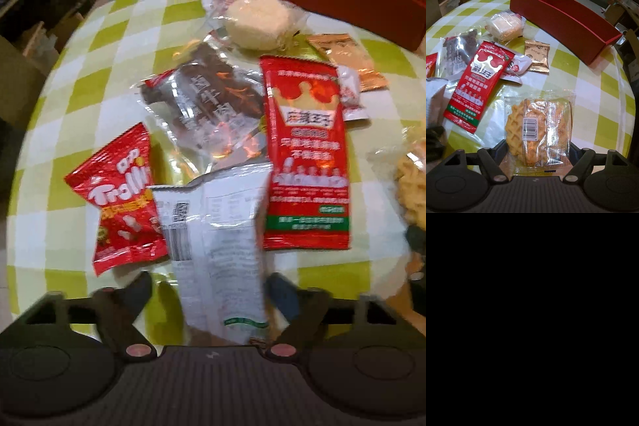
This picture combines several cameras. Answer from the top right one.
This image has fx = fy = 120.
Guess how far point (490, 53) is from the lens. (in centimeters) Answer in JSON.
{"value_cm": 16.8}
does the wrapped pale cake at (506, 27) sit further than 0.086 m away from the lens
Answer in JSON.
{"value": true}
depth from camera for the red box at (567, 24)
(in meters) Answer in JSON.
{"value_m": 0.198}
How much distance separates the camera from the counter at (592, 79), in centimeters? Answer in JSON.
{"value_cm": 22.2}
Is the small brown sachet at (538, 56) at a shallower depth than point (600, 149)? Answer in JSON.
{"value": false}
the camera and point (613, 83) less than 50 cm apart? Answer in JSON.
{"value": true}
